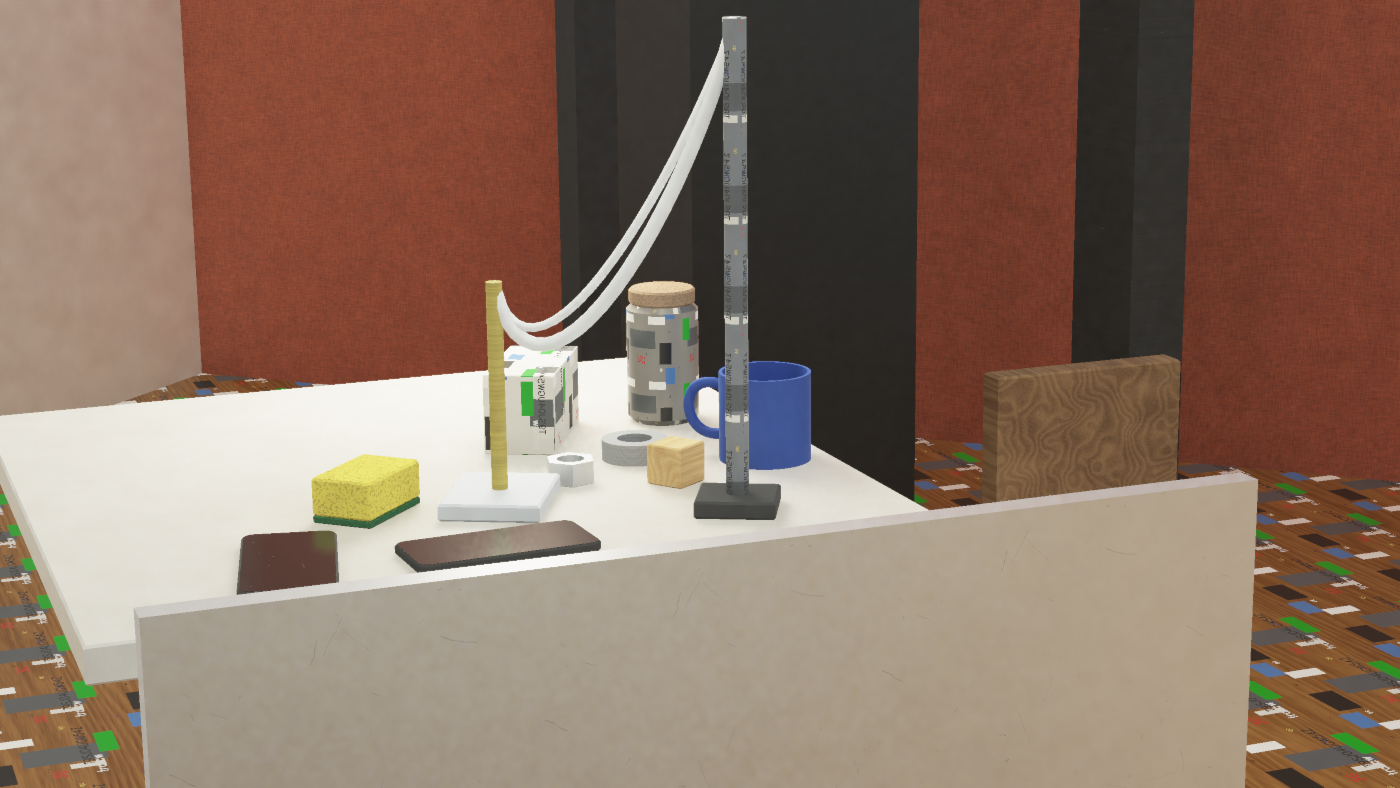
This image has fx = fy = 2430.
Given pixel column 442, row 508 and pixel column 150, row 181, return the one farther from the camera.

pixel column 150, row 181

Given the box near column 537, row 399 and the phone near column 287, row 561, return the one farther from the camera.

box

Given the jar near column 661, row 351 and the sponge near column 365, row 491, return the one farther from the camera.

jar

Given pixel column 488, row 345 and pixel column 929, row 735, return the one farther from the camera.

pixel column 488, row 345

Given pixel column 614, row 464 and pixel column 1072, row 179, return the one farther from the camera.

pixel column 1072, row 179

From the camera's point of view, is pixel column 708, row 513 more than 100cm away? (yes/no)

yes

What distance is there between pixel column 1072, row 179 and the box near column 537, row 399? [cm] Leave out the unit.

258

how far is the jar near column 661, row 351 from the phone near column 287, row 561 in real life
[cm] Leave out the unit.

53

